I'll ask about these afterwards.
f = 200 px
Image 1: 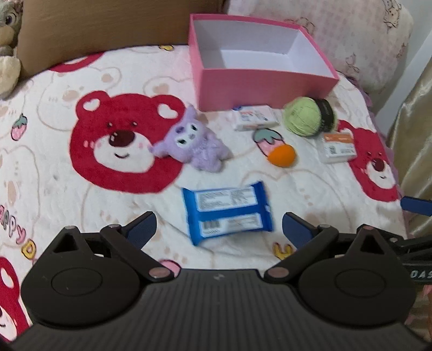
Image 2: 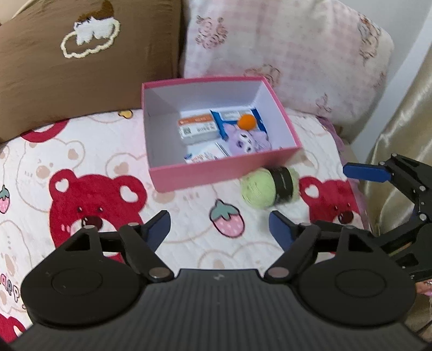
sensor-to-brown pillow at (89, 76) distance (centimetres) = 34.0
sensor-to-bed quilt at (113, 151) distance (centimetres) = 42.0
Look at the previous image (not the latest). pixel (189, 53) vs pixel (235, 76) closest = pixel (235, 76)
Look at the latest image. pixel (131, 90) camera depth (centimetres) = 41.6
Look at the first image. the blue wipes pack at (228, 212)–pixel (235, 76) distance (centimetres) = 21.2
